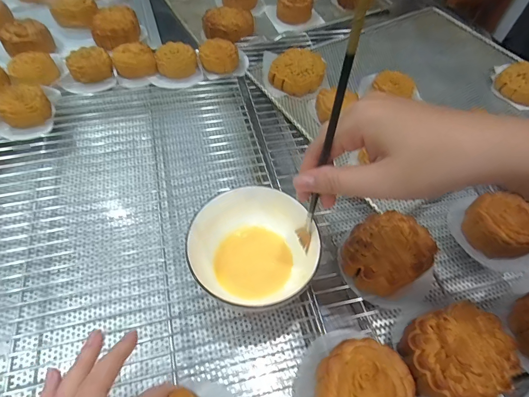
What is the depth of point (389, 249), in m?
0.312
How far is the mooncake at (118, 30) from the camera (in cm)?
57.7
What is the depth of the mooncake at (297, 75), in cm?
49.4
